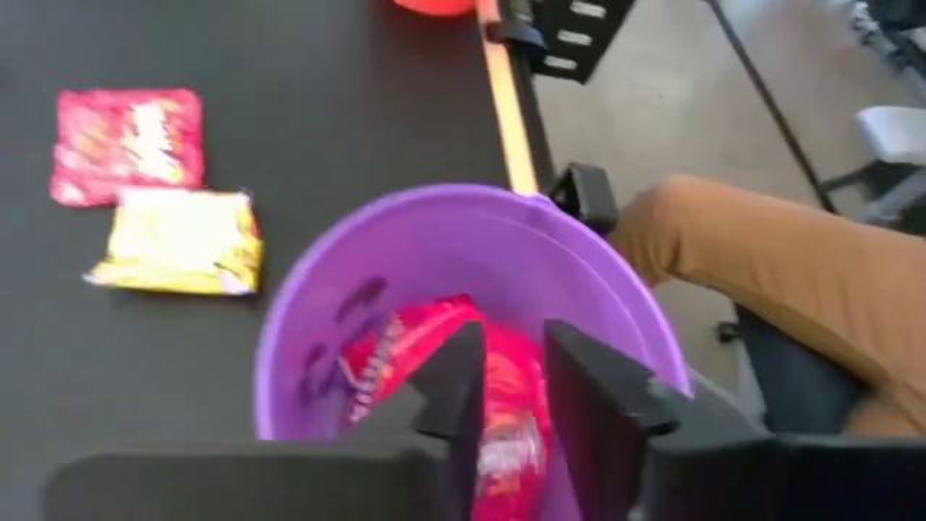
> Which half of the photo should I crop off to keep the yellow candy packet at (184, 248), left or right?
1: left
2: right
2
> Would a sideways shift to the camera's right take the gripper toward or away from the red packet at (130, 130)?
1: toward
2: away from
2
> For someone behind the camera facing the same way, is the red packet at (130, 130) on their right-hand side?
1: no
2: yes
1
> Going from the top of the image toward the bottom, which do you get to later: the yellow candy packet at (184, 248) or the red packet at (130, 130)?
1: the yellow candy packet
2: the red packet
1
